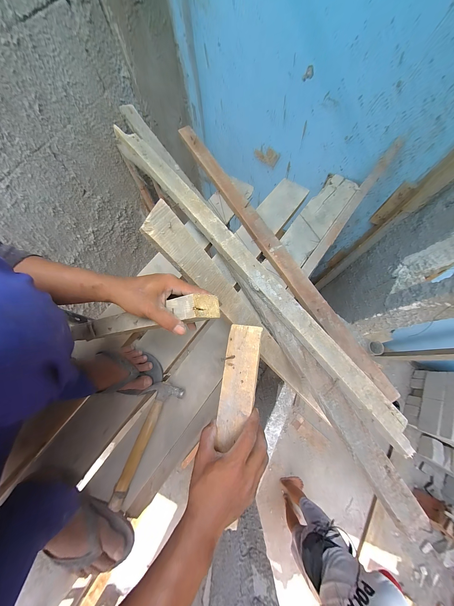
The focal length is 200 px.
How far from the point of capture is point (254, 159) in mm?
1127

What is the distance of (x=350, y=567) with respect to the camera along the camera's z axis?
1060 millimetres

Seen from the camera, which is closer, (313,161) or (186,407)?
(186,407)

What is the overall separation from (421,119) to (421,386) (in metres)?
2.378

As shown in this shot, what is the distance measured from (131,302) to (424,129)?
1.162 meters

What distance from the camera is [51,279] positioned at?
27.5 centimetres

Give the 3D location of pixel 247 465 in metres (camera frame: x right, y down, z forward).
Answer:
(0.030, 0.234, 0.289)

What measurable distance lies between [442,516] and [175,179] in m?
2.930

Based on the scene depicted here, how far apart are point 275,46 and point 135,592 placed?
141.5 cm

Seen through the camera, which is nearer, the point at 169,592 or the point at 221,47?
the point at 169,592

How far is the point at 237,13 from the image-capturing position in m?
0.723

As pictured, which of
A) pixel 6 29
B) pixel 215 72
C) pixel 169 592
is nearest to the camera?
pixel 169 592

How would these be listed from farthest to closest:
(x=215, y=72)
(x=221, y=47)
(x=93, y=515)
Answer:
1. (x=215, y=72)
2. (x=221, y=47)
3. (x=93, y=515)

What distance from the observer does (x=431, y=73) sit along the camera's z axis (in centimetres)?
63.4

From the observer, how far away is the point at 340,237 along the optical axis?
1.342m

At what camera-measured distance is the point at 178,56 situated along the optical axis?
2.843 feet

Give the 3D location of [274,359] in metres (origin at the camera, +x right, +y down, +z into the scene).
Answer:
(0.129, 0.151, 0.541)

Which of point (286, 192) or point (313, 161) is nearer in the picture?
point (286, 192)

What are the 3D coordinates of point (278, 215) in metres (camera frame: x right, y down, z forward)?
(0.175, -0.296, 0.677)

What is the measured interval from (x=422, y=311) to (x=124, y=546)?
3.073 feet

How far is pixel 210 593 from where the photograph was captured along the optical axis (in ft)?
2.919

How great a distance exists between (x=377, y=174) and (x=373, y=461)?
0.893 meters

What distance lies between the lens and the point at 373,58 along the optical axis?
659 millimetres
